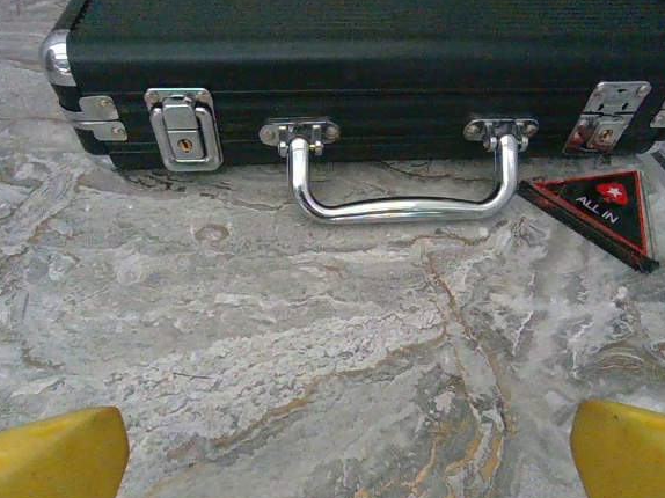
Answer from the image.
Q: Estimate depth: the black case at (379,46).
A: Measured from the camera, the black case at (379,46) is 18.8 cm away.
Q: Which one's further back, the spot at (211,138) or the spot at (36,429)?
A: From the camera's viewpoint, the farther of the spot at (211,138) and the spot at (36,429) is the spot at (211,138).
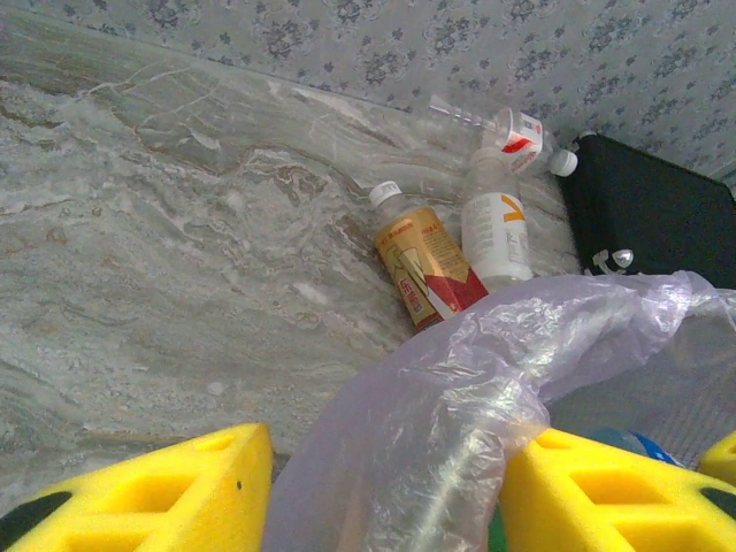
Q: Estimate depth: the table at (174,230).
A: Measured from the camera, the table at (174,230) is 37.8 cm away.
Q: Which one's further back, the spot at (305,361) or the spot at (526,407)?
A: From the camera's viewpoint, the farther of the spot at (305,361) and the spot at (526,407) is the spot at (305,361).
